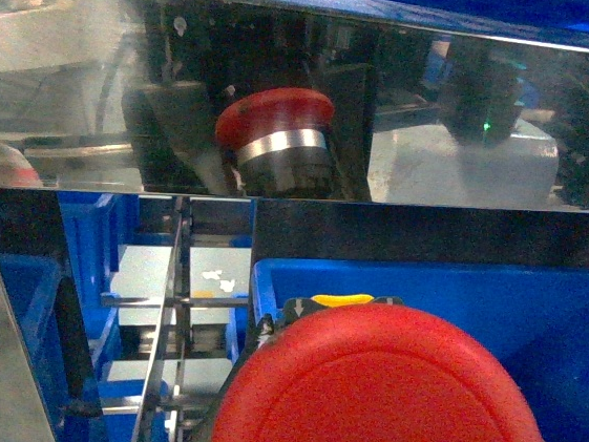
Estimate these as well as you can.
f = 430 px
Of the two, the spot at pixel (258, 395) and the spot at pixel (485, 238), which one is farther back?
spot at pixel (485, 238)
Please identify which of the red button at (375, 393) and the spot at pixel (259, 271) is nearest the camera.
red button at (375, 393)
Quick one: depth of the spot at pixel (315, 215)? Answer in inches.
16.4
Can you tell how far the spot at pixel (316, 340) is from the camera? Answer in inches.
2.3
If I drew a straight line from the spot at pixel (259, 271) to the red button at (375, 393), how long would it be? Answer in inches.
13.6
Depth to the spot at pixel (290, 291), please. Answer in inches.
16.6
